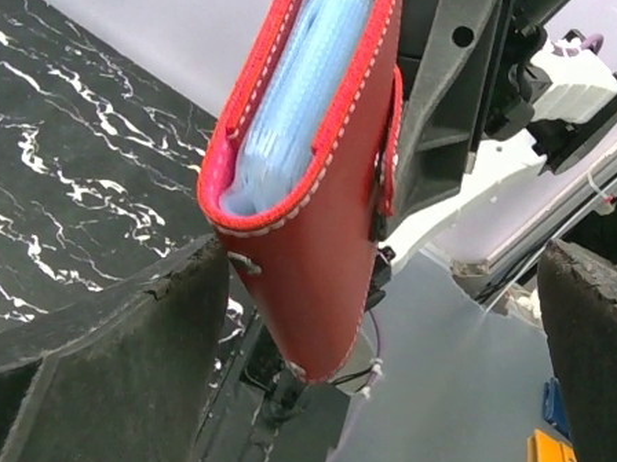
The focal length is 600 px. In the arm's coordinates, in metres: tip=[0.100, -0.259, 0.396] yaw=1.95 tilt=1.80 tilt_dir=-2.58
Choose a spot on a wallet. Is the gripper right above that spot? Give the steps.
Wallet: at (300, 246)
Going straight down, the gripper lands at: (362, 267)
Offset right in the picture ~ -0.027 m
Offset up in the picture ~ -0.032 m (measured parallel to the ground, though from here the point appears above the landing spot)
Picture right, in the arm's axes = (cos(yaw), sin(yaw)) = (cos(1.95), sin(1.95)) = (-0.370, 0.929)
Picture up, in the arm's axes = (-sin(yaw), cos(yaw)) = (-0.929, -0.370)
Move = offset right * picture right + offset up * picture up = -0.027 * (-0.370, 0.929) + (-0.032) * (-0.929, -0.370) = (0.040, -0.013) m
New position = tip + move = (0.100, -0.259) + (0.040, -0.013) = (0.140, -0.272) m
Length of the move = sqrt(0.040**2 + (-0.013)**2) = 0.042 m
Lined up (within 0.02 m)? 0.042 >= 0.02, so no
